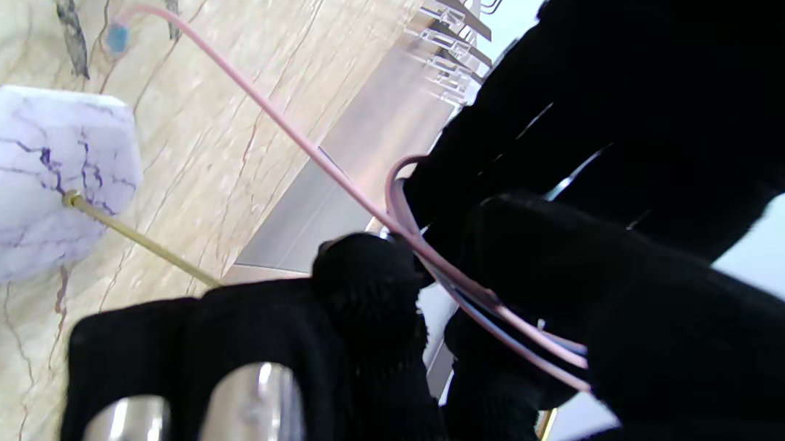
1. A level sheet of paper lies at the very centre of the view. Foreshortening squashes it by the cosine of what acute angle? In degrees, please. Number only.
89
